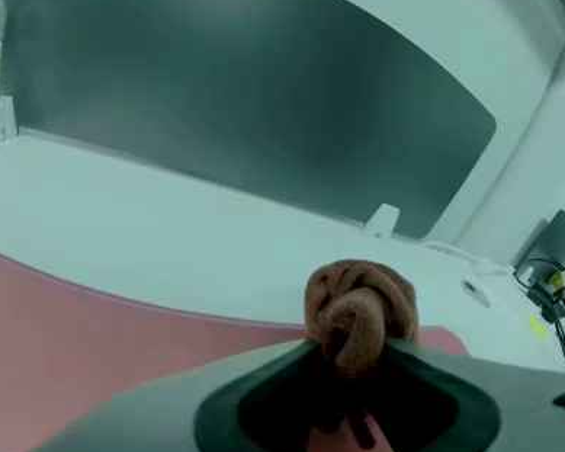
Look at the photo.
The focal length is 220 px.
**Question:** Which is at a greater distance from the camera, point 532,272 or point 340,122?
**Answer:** Point 532,272.

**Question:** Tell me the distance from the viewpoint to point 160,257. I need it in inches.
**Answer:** Approx. 6.7 inches.

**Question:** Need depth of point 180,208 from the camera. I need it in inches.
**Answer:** Approx. 9.1 inches.

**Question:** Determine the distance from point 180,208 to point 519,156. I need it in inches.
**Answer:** Approx. 36.6 inches.

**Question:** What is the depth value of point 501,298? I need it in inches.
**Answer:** Approx. 11.0 inches.

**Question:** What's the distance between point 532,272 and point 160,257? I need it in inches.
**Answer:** Approx. 35.7 inches.

